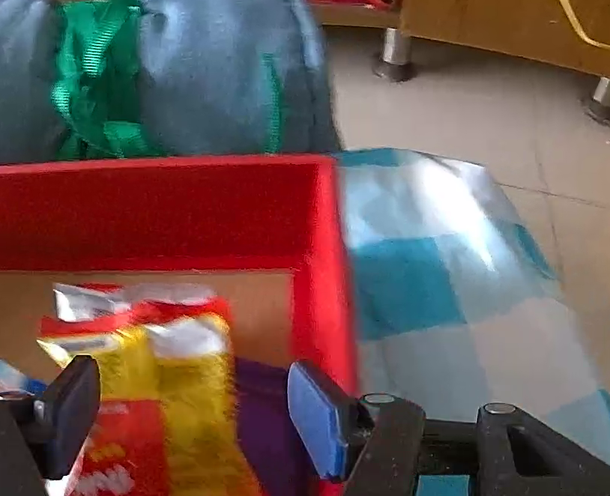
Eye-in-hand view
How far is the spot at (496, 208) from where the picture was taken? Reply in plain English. As far as I can tell, the spot at (496, 208) is 31.0 cm from the camera.
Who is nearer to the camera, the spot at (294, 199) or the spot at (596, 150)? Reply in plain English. Of the spot at (294, 199) and the spot at (596, 150), the one in front from the camera's view is the spot at (294, 199).
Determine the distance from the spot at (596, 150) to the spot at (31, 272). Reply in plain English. Taking depth into account, the spot at (596, 150) and the spot at (31, 272) are 84.2 cm apart.
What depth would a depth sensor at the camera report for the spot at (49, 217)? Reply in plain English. The distance from the camera to the spot at (49, 217) is 25.2 cm.
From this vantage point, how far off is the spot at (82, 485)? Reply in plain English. The camera depth at the spot at (82, 485) is 16.2 cm.
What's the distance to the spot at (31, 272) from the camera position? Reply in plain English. Looking through the camera, the spot at (31, 272) is about 27.6 cm away.
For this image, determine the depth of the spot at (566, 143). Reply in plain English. In this image, the depth of the spot at (566, 143) is roughly 81.4 cm.
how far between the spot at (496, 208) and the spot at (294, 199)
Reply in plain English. The segment joining the spot at (496, 208) and the spot at (294, 199) has a length of 12.9 cm.
